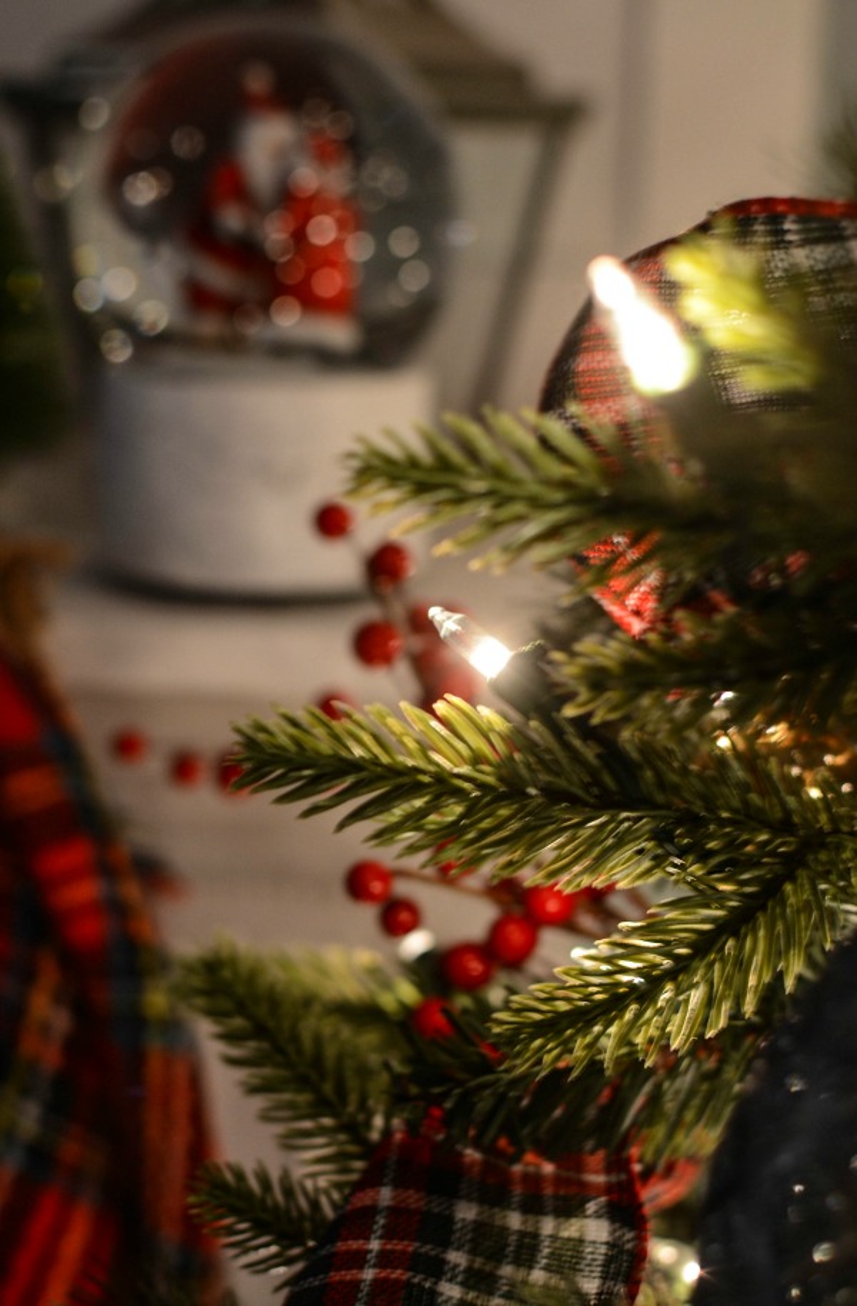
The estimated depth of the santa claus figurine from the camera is 50.6 cm.
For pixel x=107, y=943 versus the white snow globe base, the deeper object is the white snow globe base.
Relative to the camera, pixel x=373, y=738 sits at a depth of 16.1 cm.
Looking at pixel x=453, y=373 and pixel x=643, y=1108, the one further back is pixel x=453, y=373.
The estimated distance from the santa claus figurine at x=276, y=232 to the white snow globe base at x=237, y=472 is 7.4 cm.
